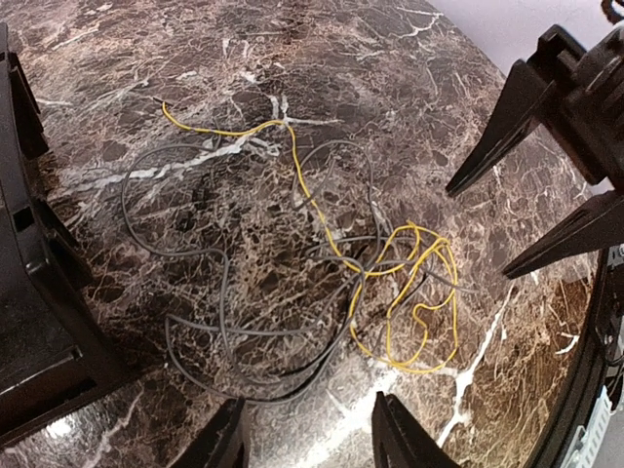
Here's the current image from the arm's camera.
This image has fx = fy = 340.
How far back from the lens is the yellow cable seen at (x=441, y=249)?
Depth: 227mm.
